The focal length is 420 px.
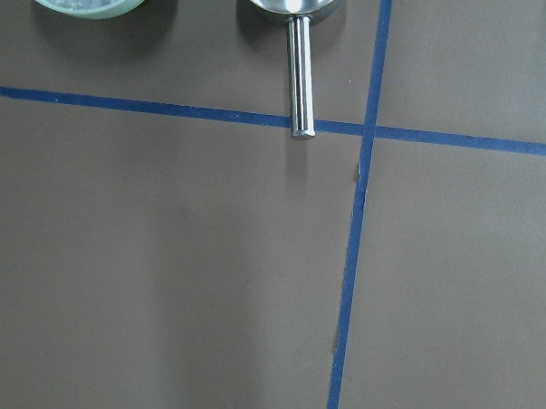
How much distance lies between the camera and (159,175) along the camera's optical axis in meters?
0.385

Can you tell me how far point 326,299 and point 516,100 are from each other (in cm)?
24.1

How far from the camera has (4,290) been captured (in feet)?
1.300

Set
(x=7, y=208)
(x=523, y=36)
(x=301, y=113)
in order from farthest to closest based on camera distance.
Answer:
(x=7, y=208), (x=523, y=36), (x=301, y=113)

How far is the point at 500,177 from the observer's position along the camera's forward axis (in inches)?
14.58

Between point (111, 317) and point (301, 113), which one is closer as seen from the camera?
point (301, 113)

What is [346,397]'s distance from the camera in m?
0.386

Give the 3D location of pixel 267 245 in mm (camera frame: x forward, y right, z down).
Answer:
(383, -5, 38)

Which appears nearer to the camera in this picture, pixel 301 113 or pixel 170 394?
pixel 301 113

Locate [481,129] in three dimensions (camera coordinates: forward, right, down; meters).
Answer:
(0.369, 0.183, -0.066)

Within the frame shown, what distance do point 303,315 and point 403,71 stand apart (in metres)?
0.236

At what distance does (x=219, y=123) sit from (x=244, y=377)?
9.31 inches

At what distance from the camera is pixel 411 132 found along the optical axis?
37.2 cm

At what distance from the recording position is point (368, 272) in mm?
380

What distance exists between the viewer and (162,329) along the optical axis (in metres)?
0.391

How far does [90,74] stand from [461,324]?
407 mm

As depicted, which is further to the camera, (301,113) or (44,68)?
(44,68)

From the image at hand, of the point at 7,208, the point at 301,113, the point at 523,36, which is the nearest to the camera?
the point at 301,113

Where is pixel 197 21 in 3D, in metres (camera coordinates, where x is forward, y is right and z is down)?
(0.377, -0.068, -0.165)

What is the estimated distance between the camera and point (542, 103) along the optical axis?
0.366 metres

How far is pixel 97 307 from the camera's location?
1.288 feet

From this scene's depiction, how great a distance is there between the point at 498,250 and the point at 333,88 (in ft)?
0.673

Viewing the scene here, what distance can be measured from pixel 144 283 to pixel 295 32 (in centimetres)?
25.8
